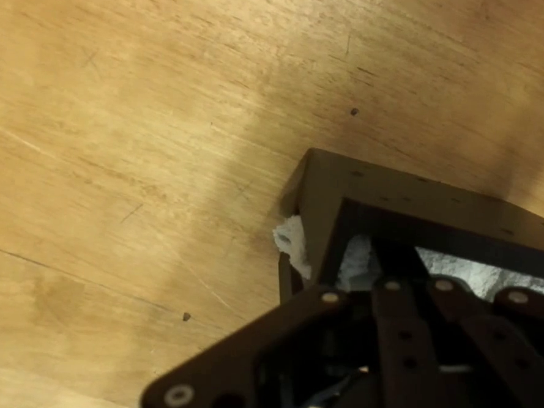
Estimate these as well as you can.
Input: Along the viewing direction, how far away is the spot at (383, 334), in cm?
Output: 9.2 cm
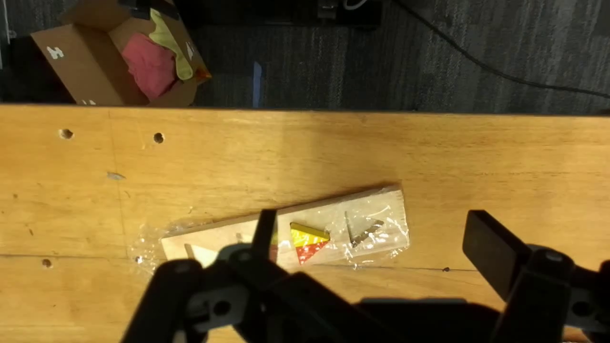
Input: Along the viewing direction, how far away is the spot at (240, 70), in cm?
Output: 112.3 cm
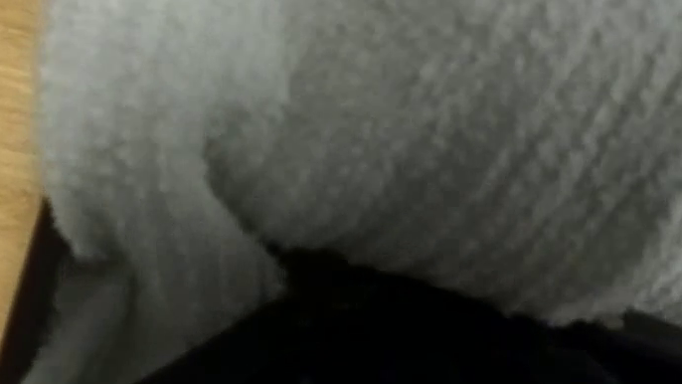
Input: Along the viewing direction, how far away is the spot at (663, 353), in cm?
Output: 11.1 cm
